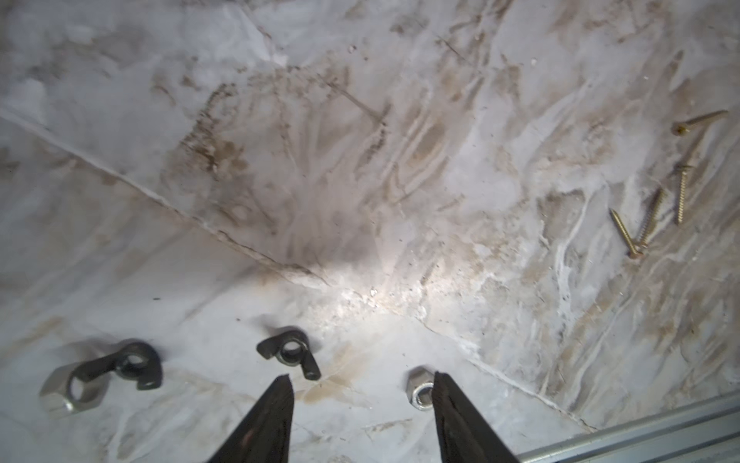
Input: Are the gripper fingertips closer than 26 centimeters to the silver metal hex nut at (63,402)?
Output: Yes
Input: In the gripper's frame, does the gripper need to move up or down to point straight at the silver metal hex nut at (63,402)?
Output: Down
